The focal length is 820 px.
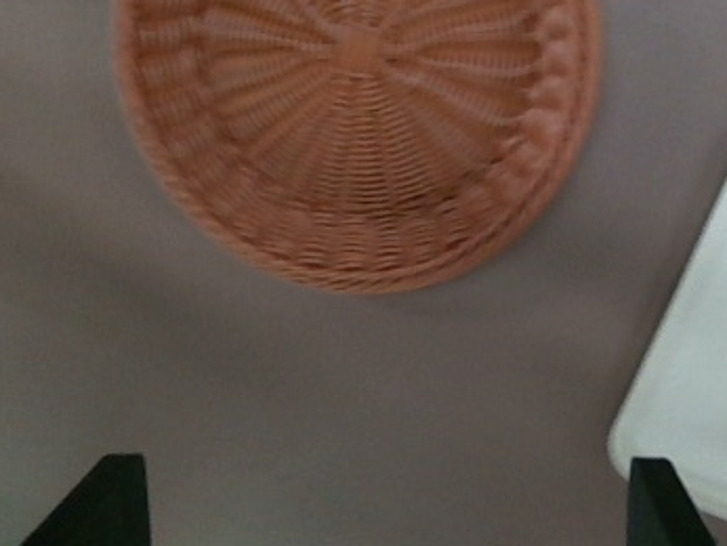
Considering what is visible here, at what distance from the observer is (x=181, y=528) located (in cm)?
66.9

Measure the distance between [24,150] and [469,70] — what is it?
12.94 inches

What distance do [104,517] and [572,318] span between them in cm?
44.1

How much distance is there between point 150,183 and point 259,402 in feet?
0.579

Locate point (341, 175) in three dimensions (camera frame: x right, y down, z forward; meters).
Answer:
(-0.013, -0.065, 0.538)

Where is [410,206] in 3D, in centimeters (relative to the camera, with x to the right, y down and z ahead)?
(3.2, -4.4, 53.0)

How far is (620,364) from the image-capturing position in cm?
54.1

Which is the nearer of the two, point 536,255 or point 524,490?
point 536,255

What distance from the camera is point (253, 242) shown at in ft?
1.721

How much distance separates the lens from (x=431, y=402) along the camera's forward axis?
584 millimetres

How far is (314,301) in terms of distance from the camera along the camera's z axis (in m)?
0.584

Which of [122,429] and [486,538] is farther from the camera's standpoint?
[122,429]

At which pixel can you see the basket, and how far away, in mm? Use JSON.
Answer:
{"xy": [356, 38], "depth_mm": 506}

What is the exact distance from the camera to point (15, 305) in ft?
2.122

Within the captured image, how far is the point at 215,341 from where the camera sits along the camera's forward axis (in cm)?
61.3

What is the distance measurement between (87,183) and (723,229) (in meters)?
0.438

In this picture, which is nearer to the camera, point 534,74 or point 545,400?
point 534,74

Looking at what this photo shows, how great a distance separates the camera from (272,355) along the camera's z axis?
0.605 m
